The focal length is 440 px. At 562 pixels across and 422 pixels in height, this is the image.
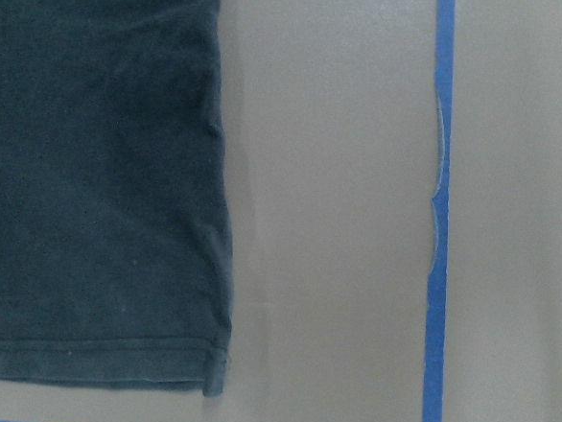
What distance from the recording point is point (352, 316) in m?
0.24

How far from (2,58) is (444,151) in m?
0.26

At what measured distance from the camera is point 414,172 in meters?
0.24

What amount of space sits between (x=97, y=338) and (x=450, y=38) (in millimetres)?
254

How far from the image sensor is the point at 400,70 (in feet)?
0.81

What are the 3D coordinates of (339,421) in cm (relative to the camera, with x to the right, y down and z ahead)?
(3.1, 11.1, 23.3)

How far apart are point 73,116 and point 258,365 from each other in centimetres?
17.5

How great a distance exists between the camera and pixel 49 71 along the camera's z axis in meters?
0.26

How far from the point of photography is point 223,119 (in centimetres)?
25.1

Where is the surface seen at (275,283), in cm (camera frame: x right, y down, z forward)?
(-0.3, 3.9, 24.1)

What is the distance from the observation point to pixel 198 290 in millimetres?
237

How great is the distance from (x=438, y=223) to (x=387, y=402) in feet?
0.32

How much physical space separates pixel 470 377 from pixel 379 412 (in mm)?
51

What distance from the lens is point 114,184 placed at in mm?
247

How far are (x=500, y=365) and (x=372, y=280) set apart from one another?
0.08 m

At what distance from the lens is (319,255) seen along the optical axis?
0.791 feet

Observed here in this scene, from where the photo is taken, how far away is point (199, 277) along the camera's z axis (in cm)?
23.7

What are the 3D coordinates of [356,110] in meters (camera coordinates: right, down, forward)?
(0.042, -0.056, 0.247)
